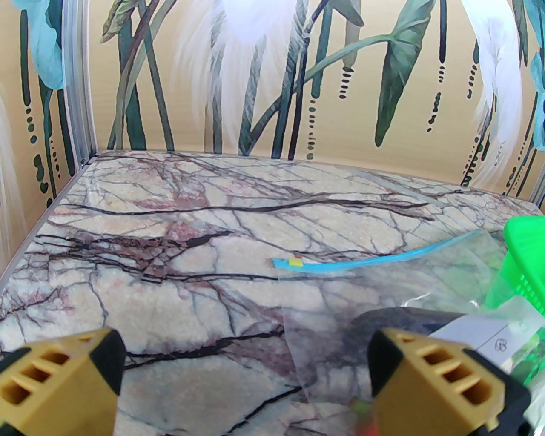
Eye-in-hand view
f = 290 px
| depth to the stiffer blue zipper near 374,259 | 276 mm |
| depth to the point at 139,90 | 406 mm |
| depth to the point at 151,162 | 401 mm |
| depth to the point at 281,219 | 320 mm |
